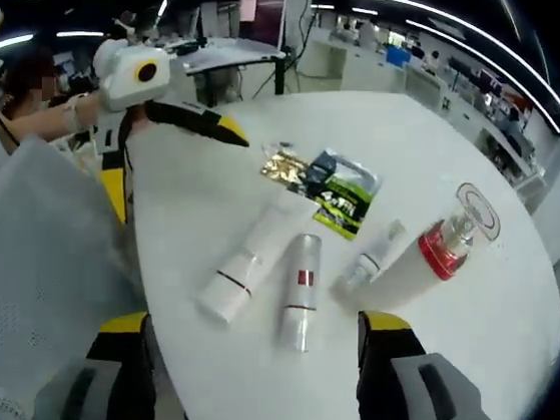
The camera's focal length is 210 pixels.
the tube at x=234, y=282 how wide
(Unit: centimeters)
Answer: I'd put it at 3.8 cm.
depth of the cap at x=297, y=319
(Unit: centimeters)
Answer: 17.4 cm or so.
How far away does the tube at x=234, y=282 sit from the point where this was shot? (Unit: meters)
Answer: About 0.194 m.
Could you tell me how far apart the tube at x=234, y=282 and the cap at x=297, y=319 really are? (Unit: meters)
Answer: 0.067 m
